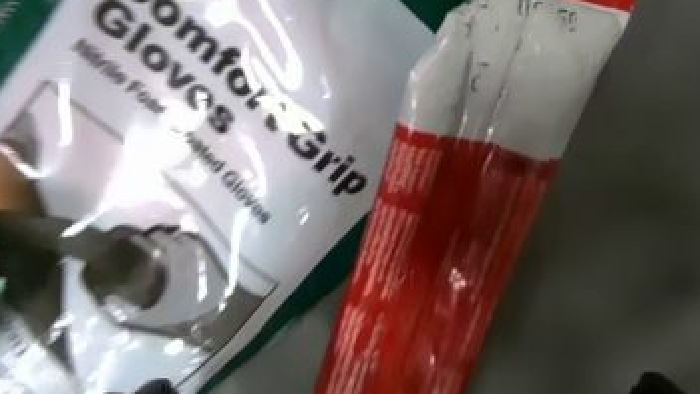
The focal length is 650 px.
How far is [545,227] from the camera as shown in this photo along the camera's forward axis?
11.9cm

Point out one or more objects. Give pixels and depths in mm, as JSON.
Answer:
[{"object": "red sachet", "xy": [462, 225], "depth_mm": 95}]

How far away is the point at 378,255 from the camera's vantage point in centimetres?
9.9

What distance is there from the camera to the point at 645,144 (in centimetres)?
11.2

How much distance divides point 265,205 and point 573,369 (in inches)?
2.72

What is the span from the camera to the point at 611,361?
0.12m

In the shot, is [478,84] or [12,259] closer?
[478,84]

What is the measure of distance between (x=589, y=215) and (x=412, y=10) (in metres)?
0.05

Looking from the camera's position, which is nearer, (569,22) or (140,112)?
(569,22)

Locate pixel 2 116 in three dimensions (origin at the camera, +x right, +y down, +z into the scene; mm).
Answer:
(-54, -13, 108)

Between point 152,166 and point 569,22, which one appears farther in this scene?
point 152,166

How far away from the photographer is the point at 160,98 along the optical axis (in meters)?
0.11

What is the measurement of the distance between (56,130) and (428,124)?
6.0 centimetres

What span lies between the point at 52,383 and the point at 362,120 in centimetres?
7.2

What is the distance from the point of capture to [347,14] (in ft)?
0.32

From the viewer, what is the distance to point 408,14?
9.8 centimetres

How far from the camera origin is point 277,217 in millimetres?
109

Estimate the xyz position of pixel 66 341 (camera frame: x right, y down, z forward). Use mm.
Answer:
(-49, 25, 118)
